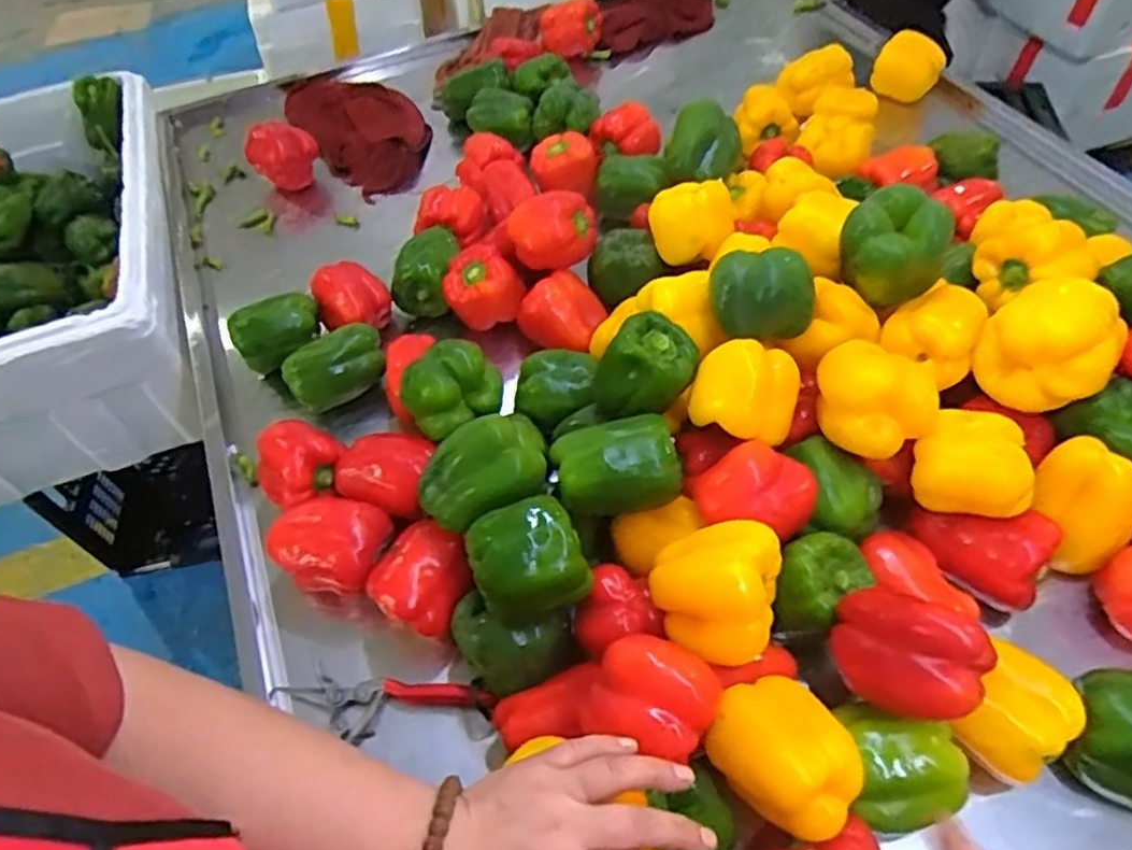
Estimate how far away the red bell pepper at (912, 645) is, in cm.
47.9
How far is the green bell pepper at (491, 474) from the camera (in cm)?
56.8
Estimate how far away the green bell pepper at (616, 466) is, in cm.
58.9
